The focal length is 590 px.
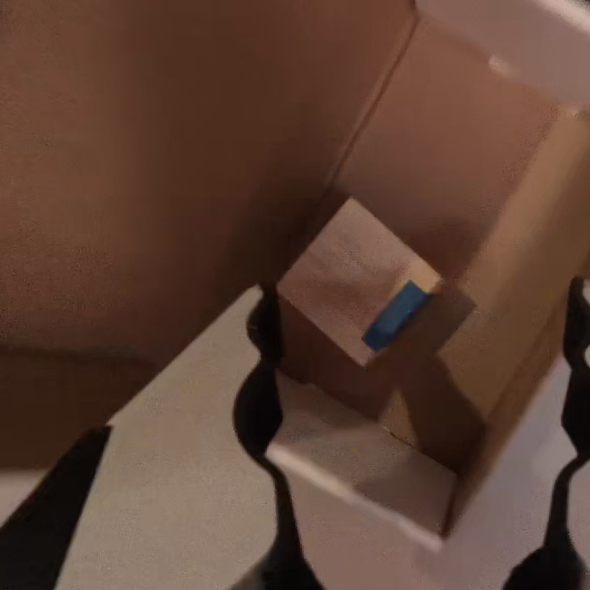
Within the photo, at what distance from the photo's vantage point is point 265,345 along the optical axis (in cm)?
11.4

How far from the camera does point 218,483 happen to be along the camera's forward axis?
0.08 m

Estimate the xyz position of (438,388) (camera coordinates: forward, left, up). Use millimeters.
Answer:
(221, -57, -37)

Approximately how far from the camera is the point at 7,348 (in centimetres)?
15.8

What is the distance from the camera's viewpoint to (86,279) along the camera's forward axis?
163 mm

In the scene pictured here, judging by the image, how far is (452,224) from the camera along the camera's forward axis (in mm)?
219

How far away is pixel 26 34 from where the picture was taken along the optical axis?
0.417ft

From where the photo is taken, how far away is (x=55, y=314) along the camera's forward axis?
16.2 centimetres

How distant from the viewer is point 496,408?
0.21 meters

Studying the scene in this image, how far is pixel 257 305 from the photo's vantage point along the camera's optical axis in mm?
127
